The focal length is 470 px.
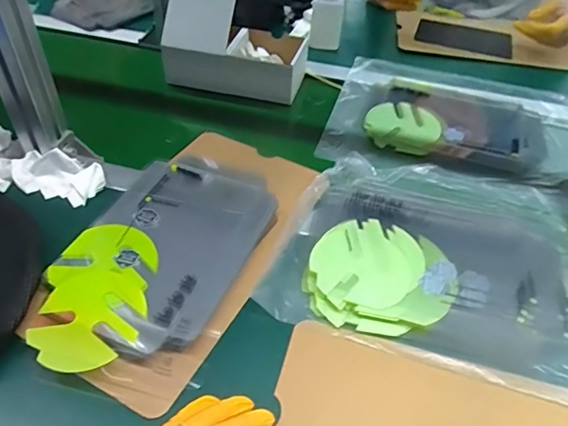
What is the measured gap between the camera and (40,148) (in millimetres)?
558

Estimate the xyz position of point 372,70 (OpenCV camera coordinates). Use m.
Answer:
(0.148, -0.239, 0.796)

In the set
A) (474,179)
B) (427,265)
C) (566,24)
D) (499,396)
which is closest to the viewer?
(499,396)

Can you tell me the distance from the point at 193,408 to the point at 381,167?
378 mm

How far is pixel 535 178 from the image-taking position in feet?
2.009

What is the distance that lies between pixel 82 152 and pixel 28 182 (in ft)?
0.240

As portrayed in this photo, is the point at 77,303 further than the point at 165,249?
No

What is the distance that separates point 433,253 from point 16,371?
1.304 feet

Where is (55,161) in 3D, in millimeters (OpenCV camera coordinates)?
(-275, -62, 561)

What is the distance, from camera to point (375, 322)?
43.6cm

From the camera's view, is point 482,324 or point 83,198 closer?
point 482,324

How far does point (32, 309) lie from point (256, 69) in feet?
1.457

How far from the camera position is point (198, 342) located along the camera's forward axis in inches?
15.97

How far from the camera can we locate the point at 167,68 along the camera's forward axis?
0.733 metres

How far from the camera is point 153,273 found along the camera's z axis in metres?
0.453

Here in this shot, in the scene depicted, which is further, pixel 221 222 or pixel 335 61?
pixel 335 61

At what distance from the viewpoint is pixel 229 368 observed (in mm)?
404

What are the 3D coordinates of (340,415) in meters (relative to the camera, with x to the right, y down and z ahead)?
(0.047, 0.168, 0.395)

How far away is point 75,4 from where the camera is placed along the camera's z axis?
102.0cm

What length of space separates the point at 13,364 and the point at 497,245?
473mm

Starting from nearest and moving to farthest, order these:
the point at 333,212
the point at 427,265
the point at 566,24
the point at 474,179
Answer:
the point at 427,265 < the point at 333,212 < the point at 474,179 < the point at 566,24

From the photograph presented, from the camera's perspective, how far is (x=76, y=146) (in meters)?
0.587

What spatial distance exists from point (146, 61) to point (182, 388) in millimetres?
890
